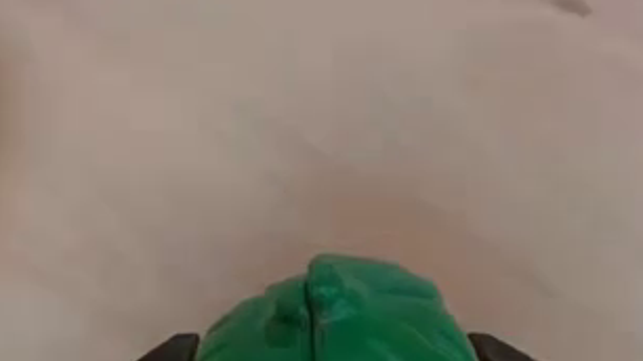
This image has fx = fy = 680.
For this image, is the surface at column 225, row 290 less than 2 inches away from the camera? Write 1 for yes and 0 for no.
0

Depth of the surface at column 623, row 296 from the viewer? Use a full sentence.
The camera's distance to the surface at column 623, row 296 comes out to 4.7 inches.

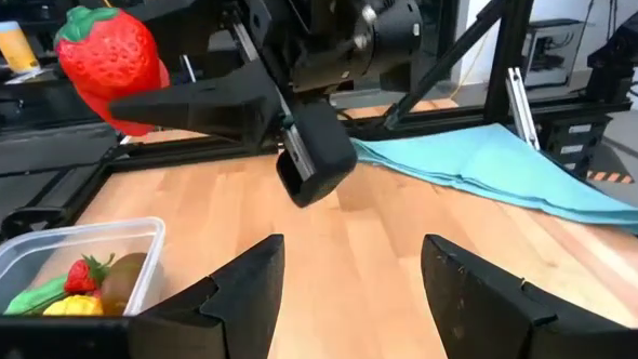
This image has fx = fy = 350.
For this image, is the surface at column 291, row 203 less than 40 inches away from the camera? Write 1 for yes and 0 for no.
1

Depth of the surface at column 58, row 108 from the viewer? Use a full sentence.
The camera's distance to the surface at column 58, row 108 comes out to 119.5 inches.

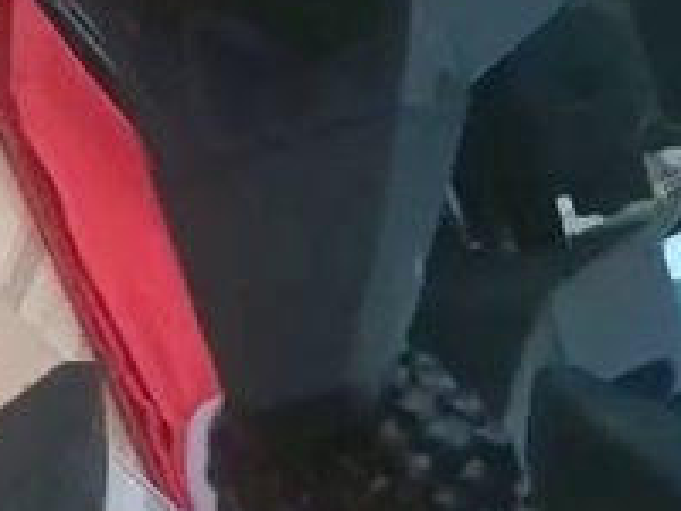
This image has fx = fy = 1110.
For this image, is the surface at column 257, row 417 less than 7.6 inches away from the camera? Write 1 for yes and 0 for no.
1

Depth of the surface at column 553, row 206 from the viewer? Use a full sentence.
The camera's distance to the surface at column 553, row 206 comes out to 7.5 inches.

